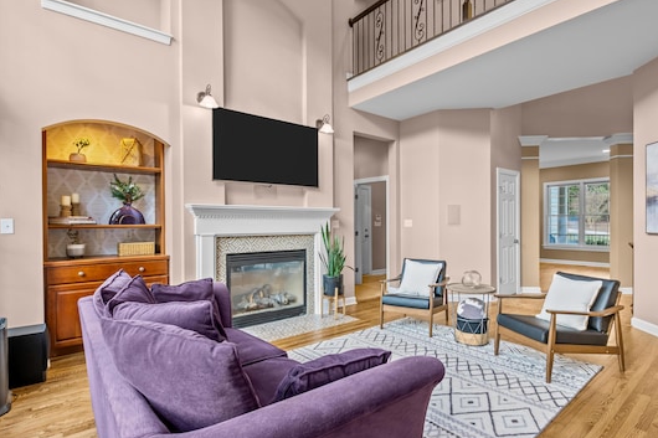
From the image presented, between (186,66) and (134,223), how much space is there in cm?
176

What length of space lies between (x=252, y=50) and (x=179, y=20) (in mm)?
893

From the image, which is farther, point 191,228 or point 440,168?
point 440,168

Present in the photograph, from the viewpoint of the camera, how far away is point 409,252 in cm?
615

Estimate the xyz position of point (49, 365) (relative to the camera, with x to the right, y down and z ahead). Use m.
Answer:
(-2.44, 1.28, 3.42)

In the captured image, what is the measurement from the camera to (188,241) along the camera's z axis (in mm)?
4110

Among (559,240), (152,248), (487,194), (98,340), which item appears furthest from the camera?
(559,240)

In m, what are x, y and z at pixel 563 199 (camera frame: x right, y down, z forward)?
(6.61, -0.57, 10.12)

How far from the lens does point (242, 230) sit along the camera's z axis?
447cm

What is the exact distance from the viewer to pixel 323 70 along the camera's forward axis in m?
5.27

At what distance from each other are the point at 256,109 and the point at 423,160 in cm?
278

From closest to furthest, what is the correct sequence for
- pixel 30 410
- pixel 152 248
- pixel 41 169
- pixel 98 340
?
pixel 98 340
pixel 30 410
pixel 41 169
pixel 152 248

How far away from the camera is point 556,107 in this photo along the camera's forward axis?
6.33 m

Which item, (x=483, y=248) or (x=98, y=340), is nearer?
(x=98, y=340)

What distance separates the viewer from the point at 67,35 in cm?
354

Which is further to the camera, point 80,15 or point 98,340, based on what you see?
point 80,15

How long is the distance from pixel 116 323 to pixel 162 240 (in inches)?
115

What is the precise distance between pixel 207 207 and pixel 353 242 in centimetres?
239

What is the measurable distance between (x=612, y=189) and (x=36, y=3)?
27.6ft

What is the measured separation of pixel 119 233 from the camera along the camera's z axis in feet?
13.9

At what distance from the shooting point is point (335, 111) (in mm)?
5449

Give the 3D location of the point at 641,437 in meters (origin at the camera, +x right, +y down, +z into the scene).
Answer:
(1.82, 1.27, 2.05)

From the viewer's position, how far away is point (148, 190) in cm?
436
